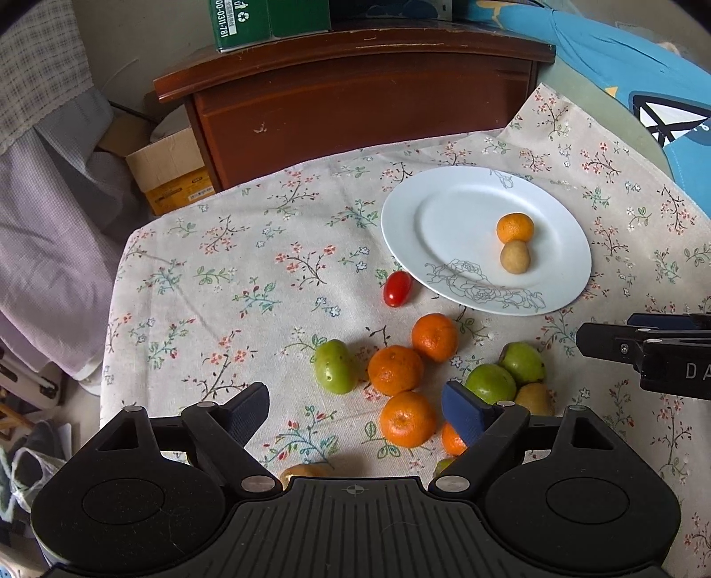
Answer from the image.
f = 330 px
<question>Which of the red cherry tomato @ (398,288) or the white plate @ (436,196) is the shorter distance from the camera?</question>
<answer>red cherry tomato</answer>
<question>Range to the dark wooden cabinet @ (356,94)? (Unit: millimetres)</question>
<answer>320</answer>
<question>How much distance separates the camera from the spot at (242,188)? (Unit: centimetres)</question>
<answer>35.9</answer>
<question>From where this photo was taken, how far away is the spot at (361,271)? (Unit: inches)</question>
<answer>10.8</answer>
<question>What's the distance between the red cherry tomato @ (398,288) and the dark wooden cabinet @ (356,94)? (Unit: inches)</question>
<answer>9.5</answer>
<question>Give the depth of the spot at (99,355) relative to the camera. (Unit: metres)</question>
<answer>0.468</answer>
